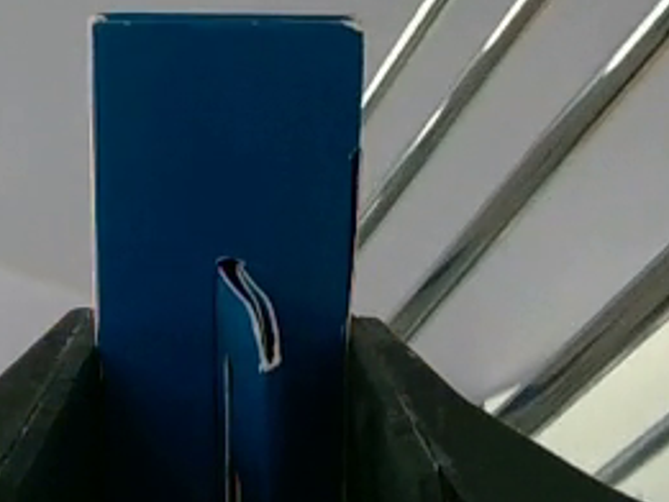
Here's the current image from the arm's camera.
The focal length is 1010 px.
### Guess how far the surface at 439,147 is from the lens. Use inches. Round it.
23

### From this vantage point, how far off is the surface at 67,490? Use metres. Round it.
0.11

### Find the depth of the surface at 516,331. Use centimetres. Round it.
78

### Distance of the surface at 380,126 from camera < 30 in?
yes

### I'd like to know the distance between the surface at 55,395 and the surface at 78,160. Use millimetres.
542

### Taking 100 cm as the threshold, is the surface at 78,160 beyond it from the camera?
no

